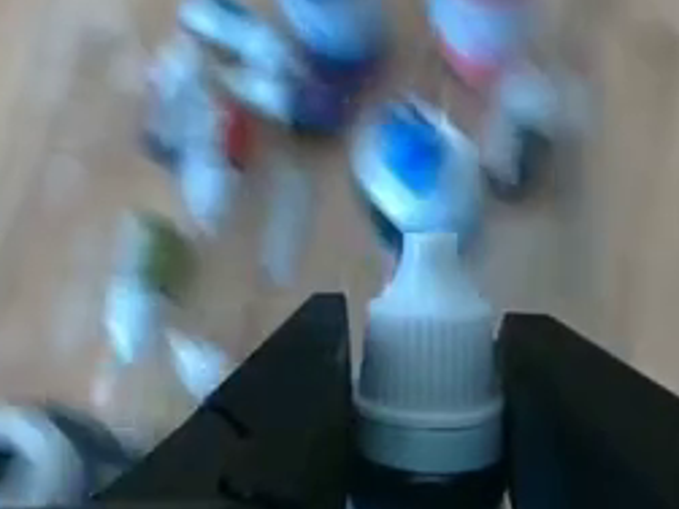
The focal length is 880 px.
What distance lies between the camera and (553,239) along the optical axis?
1.019 ft

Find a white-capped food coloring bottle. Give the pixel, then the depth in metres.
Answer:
[426,366], 0.091 metres

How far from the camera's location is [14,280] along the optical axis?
33.8 cm

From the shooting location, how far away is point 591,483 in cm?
8.0

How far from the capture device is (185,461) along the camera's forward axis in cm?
6.6

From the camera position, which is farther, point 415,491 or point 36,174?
point 36,174

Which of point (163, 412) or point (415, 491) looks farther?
point (163, 412)

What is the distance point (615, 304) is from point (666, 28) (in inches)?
4.34

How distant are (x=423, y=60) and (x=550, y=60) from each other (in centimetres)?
4.9

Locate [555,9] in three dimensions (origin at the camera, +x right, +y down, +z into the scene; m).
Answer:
(0.085, -0.096, 0.335)

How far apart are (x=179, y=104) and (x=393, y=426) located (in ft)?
0.894

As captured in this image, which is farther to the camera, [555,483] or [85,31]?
[85,31]

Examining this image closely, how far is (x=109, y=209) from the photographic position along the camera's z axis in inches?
13.40

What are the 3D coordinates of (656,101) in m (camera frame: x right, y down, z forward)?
(0.117, -0.057, 0.319)

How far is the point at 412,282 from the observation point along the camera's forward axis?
0.313 feet

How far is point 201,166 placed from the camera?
0.339 m

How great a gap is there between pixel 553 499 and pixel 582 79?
0.263 m

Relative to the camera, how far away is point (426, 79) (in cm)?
33.5
